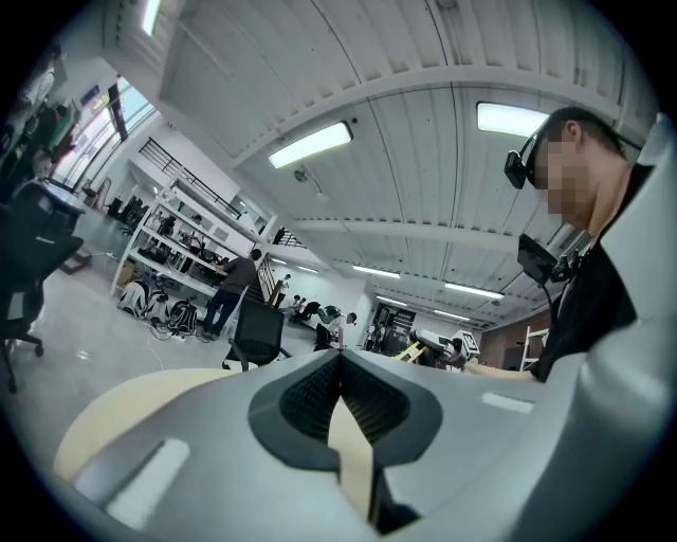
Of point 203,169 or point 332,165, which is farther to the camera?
point 203,169

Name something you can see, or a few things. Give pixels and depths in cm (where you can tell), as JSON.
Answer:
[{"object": "ceiling", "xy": [423, 127]}, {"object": "strip lights", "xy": [308, 143], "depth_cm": 129.9}]

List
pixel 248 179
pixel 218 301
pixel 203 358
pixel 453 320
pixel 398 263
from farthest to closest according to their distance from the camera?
pixel 453 320 > pixel 398 263 > pixel 248 179 > pixel 218 301 > pixel 203 358

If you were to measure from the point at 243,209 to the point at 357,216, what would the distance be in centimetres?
779.3

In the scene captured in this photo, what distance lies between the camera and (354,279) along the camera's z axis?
197.03 inches

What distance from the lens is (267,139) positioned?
1.534 m

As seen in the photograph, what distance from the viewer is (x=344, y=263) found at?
4879mm

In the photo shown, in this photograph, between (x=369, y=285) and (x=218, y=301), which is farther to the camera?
(x=369, y=285)

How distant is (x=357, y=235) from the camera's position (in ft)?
10.974

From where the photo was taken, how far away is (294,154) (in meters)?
1.474

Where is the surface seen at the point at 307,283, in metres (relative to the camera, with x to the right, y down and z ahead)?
(-1.110, 0.468, 5.652)

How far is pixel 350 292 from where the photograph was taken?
193.23 inches

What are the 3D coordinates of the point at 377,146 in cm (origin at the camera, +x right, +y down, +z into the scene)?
(41.6, -132.1, 142.4)

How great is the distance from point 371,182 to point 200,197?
8.176ft

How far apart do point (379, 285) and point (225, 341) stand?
4465 millimetres

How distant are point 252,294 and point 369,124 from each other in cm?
618.3

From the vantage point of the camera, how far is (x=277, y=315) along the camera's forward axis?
1.422 meters

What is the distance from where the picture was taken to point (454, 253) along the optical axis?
7.997 ft
